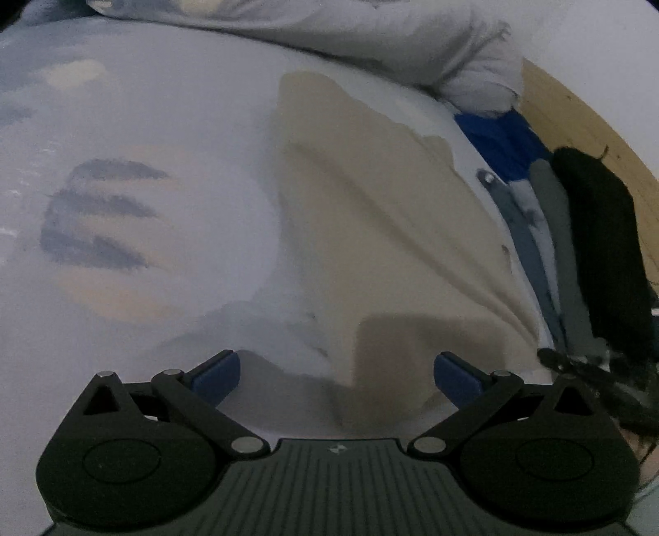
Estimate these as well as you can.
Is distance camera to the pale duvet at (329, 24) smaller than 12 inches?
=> no
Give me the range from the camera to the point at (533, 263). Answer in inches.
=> Estimated at 16.4 inches.
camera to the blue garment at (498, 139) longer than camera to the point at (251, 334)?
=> yes
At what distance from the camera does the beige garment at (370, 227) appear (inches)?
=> About 8.8 inches from the camera.
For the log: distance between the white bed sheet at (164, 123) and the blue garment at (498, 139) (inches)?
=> I'd say 30.0 inches.
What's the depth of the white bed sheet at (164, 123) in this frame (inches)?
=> Maybe 8.5 inches.
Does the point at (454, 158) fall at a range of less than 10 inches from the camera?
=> no
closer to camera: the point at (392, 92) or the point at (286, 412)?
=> the point at (286, 412)
